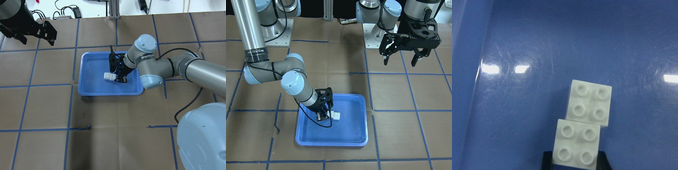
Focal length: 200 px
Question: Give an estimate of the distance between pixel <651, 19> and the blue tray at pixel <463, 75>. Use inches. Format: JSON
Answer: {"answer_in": 7.2}

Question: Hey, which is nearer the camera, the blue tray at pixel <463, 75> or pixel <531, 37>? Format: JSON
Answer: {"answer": "blue tray at pixel <463, 75>"}

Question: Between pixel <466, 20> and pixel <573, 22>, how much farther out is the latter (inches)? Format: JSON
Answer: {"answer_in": 1.4}

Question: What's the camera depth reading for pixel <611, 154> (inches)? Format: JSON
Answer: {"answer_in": 6.4}

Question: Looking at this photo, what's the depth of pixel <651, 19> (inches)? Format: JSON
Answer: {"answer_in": 8.0}

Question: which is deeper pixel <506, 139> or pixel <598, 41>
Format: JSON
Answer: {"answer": "pixel <598, 41>"}

